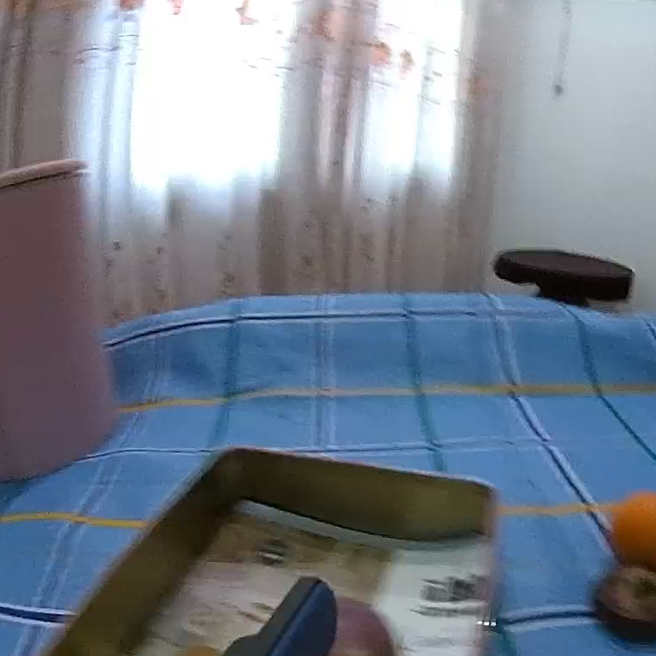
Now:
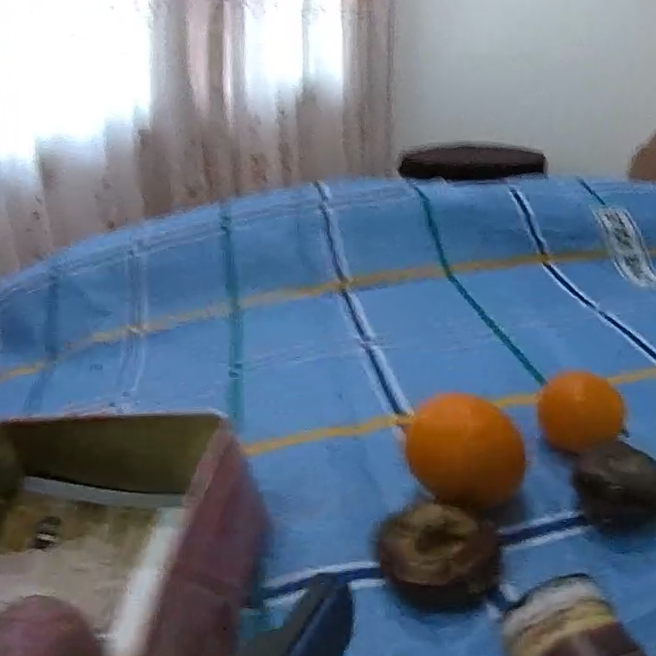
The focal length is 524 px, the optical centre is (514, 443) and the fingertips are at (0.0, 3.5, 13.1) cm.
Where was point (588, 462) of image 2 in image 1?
out of view
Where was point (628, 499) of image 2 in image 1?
out of view
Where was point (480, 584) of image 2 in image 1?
out of view
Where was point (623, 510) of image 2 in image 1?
out of view
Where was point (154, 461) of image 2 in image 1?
[391, 510]
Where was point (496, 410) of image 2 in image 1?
out of view
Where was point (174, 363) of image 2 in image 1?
[365, 429]
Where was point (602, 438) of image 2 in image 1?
out of view
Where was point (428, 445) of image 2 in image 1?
[635, 527]
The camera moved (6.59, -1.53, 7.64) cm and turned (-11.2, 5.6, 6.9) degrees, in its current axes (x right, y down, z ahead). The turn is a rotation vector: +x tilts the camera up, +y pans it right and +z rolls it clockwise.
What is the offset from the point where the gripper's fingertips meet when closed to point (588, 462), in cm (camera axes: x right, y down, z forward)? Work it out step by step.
In image 1: out of view, so can't triangulate
Depth ≈ 19.3 cm
Right of the camera = (x − centre x) × depth / focal length = (588 − 514) × 19.3 / 524 = 2.7 cm
Down from the camera = (y − centre y) × depth / focal length = (462 − 443) × 19.3 / 524 = 0.7 cm
Offset = (right, down, depth) − fingertips = (2.7, 0.7, 19.3) − (0.0, 3.5, 13.1) = (2.7, -2.8, 6.2) cm
Is that point where the fingertips would close? no
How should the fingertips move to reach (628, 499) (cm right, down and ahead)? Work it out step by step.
In image 1: out of view, so can't triangulate
Depth ≈ 18.5 cm
Right of the camera = (x − centre x) × depth / focal length = (628 − 514) × 18.5 / 524 = 4.0 cm
Down from the camera = (y − centre y) × depth / focal length = (499 − 443) × 18.5 / 524 = 2.0 cm
Offset = (right, down, depth) − fingertips = (4.0, 2.0, 18.5) − (0.0, 3.5, 13.1) = (4.0, -1.5, 5.4) cm
Is that point where the fingertips would close? no
